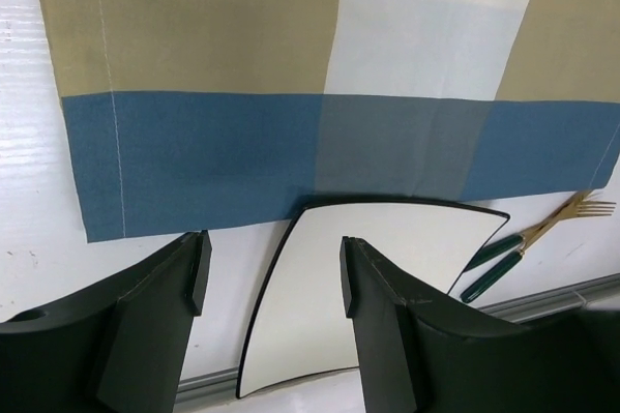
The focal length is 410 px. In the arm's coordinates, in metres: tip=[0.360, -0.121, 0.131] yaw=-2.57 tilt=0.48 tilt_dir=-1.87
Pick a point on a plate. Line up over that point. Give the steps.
Plate: pixel (315, 288)
Going straight down, the gripper lands at: (208, 127)
Offset right in the picture ≈ 0.075 m
Offset up in the picture ≈ -0.160 m
Picture right, in the arm's axes = (cos(yaw), sin(yaw)) = (cos(-2.57), sin(-2.57)) = (-0.841, -0.541)
Picture up, in the arm's axes = (-sin(yaw), cos(yaw)) = (0.541, -0.841)
Move = offset right * picture right + offset up * picture up = 0.075 * (-0.841, -0.541) + (-0.160) * (0.541, -0.841) = (-0.150, 0.094) m
Target = tip + move = (0.360, -0.121) + (-0.150, 0.094) = (0.210, -0.027) m
Length of the move = sqrt((-0.150)^2 + 0.094^2) = 0.177 m
Lined up before the move (within 0.02 m)? 0.177 >= 0.02, so no
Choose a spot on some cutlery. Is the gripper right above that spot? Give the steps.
Cutlery: pixel (522, 246)
Going straight down, the gripper lands at: (208, 127)
Offset right in the picture ≈ 0.325 m
Offset up in the picture ≈ -0.191 m
Picture right, in the arm's axes = (cos(yaw), sin(yaw)) = (cos(-2.57), sin(-2.57)) = (-0.841, -0.541)
Picture up, in the arm's axes = (-sin(yaw), cos(yaw)) = (0.541, -0.841)
Move = offset right * picture right + offset up * picture up = 0.325 * (-0.841, -0.541) + (-0.191) * (0.541, -0.841) = (-0.377, -0.015) m
Target = tip + move = (0.360, -0.121) + (-0.377, -0.015) = (-0.017, -0.136) m
Length of the move = sqrt((-0.377)^2 + (-0.015)^2) = 0.377 m
Lined up (within 0.02 m)? 0.377 >= 0.02, so no
